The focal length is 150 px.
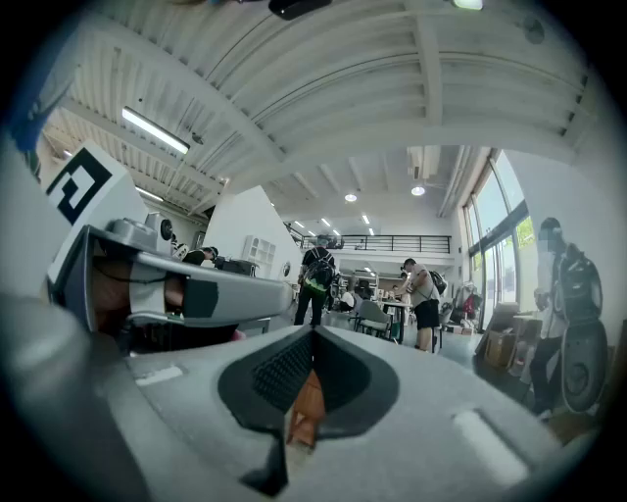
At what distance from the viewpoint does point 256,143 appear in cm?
159.4

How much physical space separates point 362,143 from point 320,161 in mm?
574

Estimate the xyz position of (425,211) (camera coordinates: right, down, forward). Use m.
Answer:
(5.098, -1.842, 5.897)

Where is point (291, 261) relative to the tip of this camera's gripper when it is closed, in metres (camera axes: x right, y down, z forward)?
(-1.018, 0.381, 5.747)

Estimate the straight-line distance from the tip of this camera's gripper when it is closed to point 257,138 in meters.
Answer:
2.169

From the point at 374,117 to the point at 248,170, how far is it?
215.1 centimetres

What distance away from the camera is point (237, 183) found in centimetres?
247.3

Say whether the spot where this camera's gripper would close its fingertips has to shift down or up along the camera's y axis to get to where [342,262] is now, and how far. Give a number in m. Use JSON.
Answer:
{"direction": "down", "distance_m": 0.577}

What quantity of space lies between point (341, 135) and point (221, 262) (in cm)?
282.7

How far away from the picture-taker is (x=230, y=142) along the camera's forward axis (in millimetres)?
1692

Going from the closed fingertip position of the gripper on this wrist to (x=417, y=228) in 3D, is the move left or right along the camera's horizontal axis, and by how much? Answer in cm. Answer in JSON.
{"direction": "right", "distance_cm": 467.5}

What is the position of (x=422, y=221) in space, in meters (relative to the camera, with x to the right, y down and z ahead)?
(4.919, -1.370, 5.951)

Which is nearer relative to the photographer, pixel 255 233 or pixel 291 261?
pixel 255 233

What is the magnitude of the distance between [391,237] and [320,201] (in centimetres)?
421.8

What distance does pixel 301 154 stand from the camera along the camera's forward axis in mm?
1724

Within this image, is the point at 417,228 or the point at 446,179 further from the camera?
the point at 417,228

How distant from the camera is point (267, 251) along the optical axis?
4.486 meters

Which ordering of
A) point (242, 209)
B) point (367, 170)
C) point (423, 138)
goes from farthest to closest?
point (367, 170)
point (242, 209)
point (423, 138)

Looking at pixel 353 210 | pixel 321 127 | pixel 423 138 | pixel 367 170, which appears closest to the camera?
pixel 423 138

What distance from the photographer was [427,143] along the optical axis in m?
1.091

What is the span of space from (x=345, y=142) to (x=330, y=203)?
657.5 centimetres

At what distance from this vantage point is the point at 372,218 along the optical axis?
7171mm

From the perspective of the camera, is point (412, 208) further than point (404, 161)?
Yes

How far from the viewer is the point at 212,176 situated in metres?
2.536

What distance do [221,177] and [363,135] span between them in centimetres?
279.1

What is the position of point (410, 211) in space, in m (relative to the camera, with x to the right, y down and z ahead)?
(4.477, -1.870, 6.225)

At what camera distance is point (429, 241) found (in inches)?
223.45
